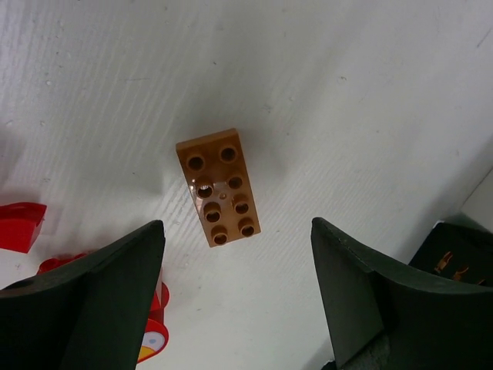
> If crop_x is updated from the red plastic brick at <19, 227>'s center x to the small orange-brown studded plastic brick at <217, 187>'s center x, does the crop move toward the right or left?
Right
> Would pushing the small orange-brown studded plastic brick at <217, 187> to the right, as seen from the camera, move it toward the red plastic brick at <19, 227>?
No
